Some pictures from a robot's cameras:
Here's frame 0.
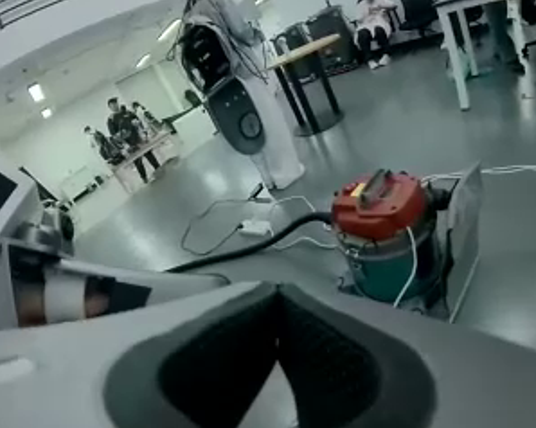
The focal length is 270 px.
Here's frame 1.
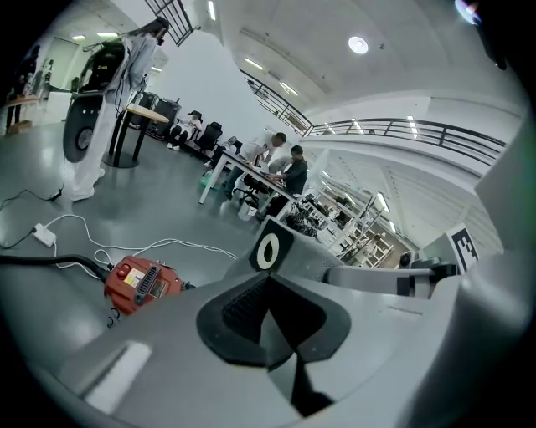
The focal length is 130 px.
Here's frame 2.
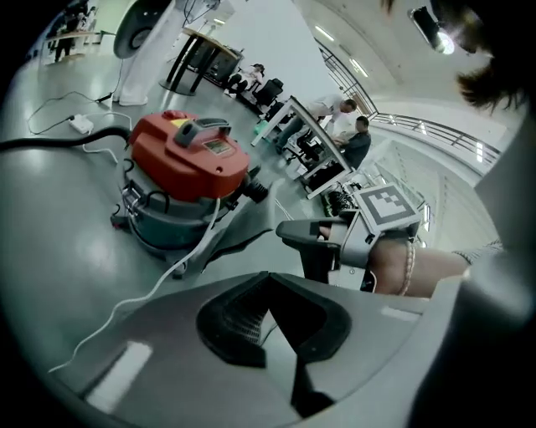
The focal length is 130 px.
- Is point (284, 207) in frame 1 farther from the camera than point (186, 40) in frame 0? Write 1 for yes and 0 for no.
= 1
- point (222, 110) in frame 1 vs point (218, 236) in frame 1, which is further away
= point (222, 110) in frame 1
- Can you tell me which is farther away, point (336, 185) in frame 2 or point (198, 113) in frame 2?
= point (336, 185) in frame 2
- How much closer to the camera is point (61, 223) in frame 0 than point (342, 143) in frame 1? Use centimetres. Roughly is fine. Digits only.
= 270
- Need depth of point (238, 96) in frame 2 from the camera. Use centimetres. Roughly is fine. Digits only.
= 260
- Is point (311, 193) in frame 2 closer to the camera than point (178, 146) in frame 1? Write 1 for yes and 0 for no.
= 1
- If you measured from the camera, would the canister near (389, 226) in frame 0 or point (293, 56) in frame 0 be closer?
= canister near (389, 226) in frame 0
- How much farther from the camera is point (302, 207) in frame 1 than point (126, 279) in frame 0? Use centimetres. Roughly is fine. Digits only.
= 346
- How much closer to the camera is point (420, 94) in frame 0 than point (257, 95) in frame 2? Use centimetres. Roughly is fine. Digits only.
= 53
